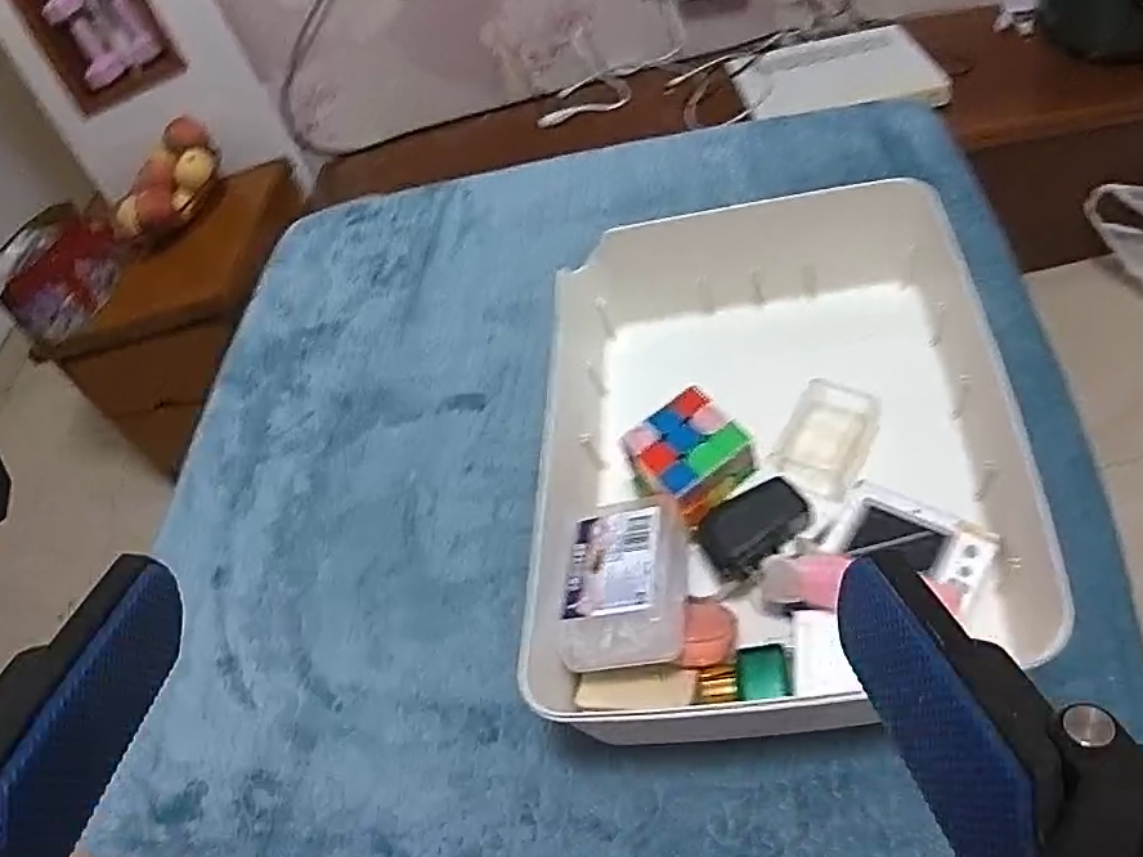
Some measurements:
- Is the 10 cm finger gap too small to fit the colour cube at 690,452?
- no
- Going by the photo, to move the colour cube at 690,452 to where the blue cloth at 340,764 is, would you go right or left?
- left
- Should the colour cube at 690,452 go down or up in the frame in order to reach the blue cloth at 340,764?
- down
